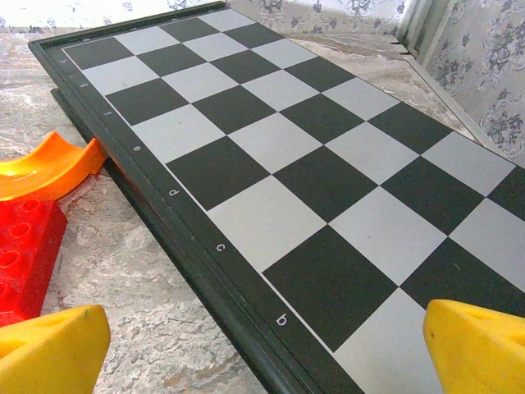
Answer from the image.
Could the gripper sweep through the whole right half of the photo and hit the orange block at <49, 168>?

no

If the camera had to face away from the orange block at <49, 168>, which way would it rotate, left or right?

right

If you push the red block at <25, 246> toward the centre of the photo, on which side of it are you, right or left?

left

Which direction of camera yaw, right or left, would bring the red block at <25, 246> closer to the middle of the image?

left

